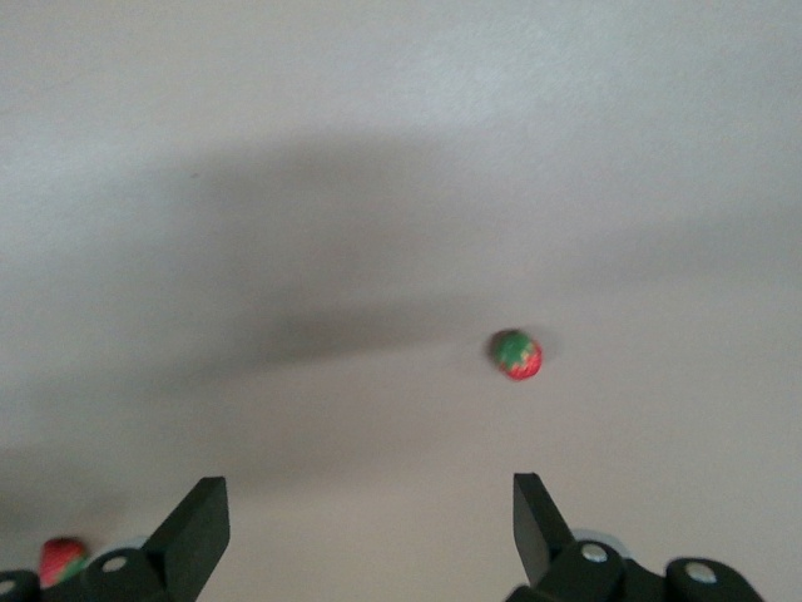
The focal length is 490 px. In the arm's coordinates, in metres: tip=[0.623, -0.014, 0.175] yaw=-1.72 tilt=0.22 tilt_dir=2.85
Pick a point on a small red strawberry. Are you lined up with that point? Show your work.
Small red strawberry: pixel (65, 554)
Spot straight below the gripper: (393, 304)
Offset right in the picture ≈ -0.271 m
Offset up in the picture ≈ -0.209 m
Picture right, in the arm's axes = (cos(yaw), sin(yaw)) = (cos(-1.72), sin(-1.72)) = (-0.149, -0.989)
Picture up, in the arm's axes = (-sin(yaw), cos(yaw)) = (0.989, -0.149)
Move = offset right × picture right + offset up × picture up = -0.271 × (-0.149, -0.989) + (-0.209) × (0.989, -0.149) = (-0.166, 0.299) m
New position = tip + move = (0.623, -0.014) + (-0.166, 0.299) = (0.457, 0.285) m
Distance to move = √((-0.166)² + 0.299²) = 0.342 m
Lined up (within 0.02 m)? 0.342 ≥ 0.02, so no
